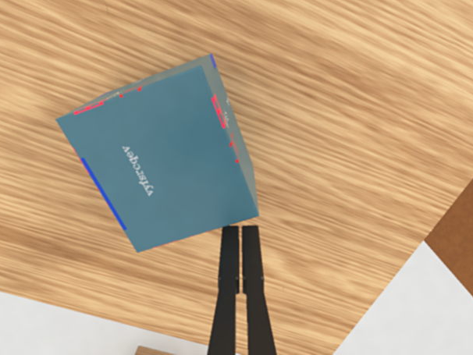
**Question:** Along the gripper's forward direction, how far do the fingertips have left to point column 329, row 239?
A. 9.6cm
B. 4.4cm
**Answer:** B

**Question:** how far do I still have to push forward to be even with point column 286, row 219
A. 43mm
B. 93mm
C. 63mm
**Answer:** A

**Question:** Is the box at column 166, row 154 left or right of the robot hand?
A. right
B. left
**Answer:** B

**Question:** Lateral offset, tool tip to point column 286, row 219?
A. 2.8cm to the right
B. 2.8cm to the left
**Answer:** A

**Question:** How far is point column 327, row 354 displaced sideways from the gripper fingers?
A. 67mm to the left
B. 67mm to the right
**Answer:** B

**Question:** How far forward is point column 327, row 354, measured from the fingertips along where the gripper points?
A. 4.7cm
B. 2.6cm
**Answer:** A

